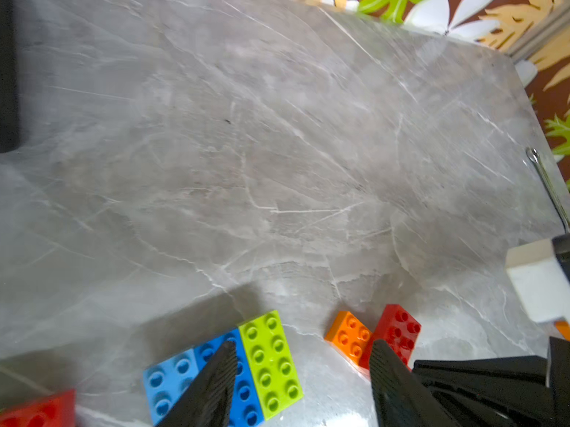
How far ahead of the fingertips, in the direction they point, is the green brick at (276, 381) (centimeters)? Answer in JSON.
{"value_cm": 4.9}
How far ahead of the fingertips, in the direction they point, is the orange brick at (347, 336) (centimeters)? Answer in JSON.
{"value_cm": 9.5}
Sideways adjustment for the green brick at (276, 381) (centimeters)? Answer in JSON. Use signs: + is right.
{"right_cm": -2.0}
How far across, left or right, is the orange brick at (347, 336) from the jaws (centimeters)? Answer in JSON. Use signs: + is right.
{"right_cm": 4.1}
